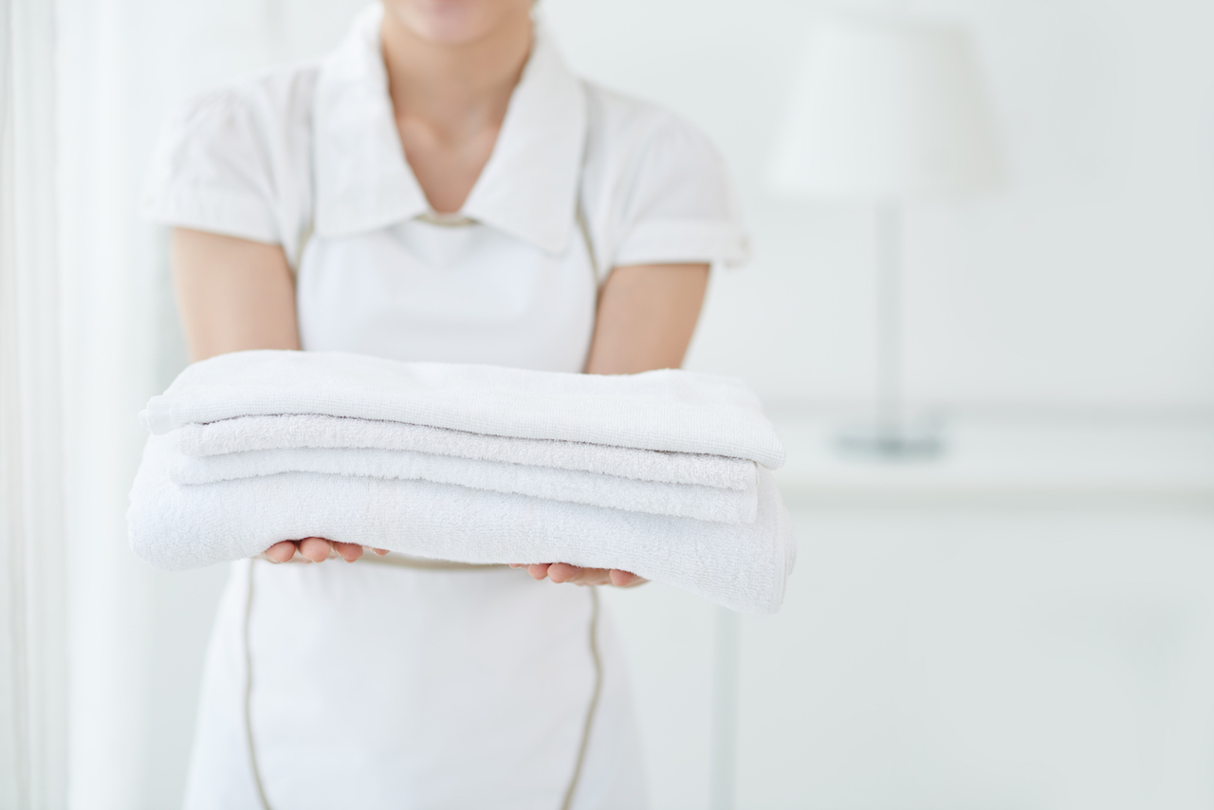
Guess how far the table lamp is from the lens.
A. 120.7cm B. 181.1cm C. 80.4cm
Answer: B
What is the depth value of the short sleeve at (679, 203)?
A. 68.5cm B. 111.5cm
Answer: B
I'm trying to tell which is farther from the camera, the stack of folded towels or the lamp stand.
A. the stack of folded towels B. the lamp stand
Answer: B
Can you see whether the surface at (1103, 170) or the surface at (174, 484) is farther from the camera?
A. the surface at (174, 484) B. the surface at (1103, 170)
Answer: B
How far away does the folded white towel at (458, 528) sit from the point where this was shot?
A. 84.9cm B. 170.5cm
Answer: A
